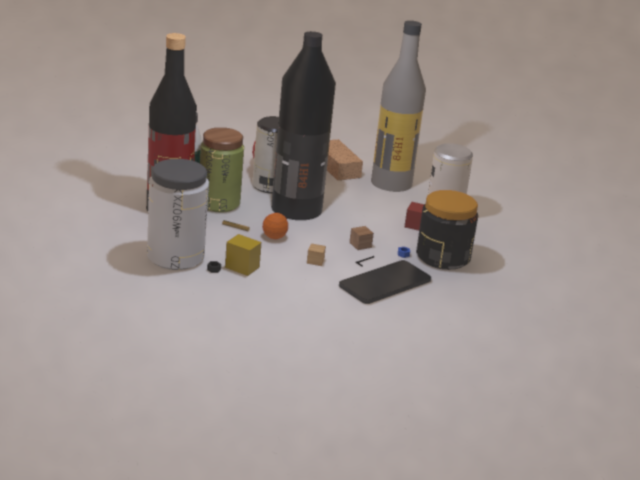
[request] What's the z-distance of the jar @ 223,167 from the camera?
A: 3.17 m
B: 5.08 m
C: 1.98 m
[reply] C
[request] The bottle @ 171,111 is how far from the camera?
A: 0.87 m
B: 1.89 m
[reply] B
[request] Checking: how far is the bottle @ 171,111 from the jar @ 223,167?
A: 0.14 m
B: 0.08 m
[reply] A
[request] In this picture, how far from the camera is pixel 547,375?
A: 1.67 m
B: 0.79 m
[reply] A
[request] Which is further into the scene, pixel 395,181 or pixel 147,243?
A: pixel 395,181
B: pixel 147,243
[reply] A
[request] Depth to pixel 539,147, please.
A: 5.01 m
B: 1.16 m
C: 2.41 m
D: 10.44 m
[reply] C
